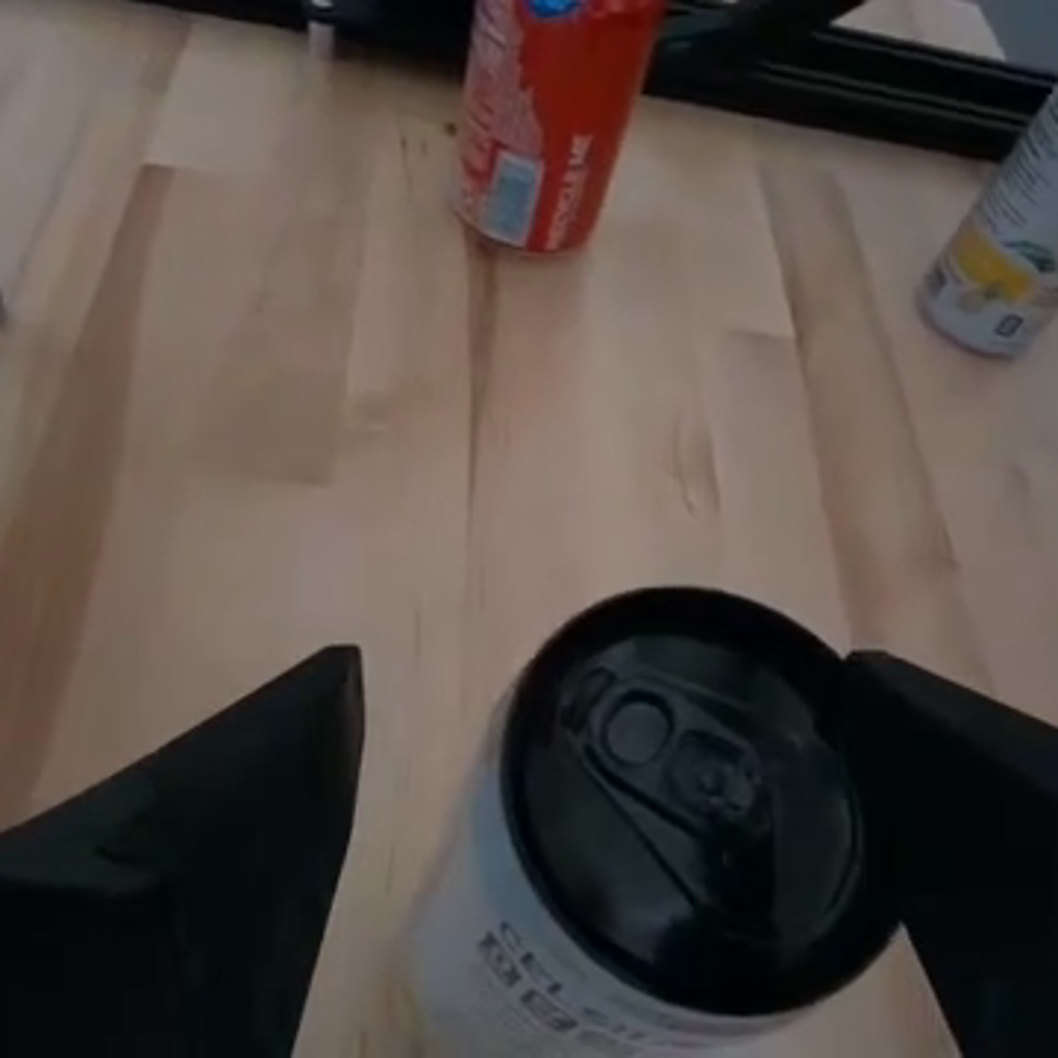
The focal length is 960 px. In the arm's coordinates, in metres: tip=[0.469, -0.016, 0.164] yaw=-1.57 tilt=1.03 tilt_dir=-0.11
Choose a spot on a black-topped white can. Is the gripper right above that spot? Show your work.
Black-topped white can: pixel (683, 809)
Spot straight below the gripper: (602, 755)
Error right in the picture ≈ 0.010 m
Error up in the picture ≈ -0.006 m
Picture right, in the arm's axes = (cos(yaw), sin(yaw)) = (cos(-1.57), sin(-1.57)) = (0.001, -1.000)
Picture up, in the arm's axes = (-sin(yaw), cos(yaw)) = (1.000, 0.001)
Move = error right × picture right + error up × picture up = 0.010 × (0.001, -1.000) + (-0.006) × (1.000, 0.001) = (-0.006, -0.010) m
New position = tip + move = (0.469, -0.016) + (-0.006, -0.010) = (0.463, -0.026) m
Length of the move = √((-0.006)² + (-0.010)²) = 0.012 m
Lined up (within 0.02 m)? 0.012 < 0.02, so yes
